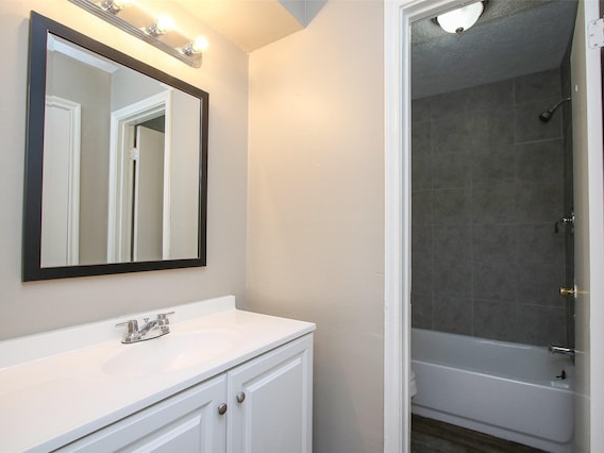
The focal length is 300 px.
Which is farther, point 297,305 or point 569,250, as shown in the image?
point 569,250

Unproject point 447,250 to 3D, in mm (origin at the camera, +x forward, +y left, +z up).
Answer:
(2584, -1279, -211)

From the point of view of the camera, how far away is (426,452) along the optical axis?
5.57 feet

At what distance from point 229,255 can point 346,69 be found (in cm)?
105

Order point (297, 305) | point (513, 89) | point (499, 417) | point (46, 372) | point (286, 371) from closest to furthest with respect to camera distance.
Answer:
point (46, 372)
point (286, 371)
point (297, 305)
point (499, 417)
point (513, 89)

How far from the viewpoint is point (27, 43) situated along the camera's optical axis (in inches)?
36.4

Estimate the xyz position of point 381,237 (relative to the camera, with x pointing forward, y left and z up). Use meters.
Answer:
(1.21, -0.33, -0.05)

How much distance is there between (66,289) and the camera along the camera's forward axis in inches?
39.1

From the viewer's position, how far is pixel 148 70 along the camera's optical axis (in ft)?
4.01

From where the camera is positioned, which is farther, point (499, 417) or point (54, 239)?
point (499, 417)

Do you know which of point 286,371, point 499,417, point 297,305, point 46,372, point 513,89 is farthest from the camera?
point 513,89

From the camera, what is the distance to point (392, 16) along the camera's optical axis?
1.19m

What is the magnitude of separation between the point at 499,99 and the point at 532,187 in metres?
0.76

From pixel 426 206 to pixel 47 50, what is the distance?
2624mm

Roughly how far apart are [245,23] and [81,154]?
95 centimetres

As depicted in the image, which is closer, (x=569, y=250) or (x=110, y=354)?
(x=110, y=354)

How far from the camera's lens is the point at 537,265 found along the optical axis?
2211mm

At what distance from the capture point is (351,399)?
1279mm

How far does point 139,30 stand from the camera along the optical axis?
3.88 feet

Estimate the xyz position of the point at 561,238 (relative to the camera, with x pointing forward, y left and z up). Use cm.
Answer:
(213, -191, -9)

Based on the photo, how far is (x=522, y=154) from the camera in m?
2.26

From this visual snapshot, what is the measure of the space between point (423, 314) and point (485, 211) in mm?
1045

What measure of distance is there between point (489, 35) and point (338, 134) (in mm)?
1333
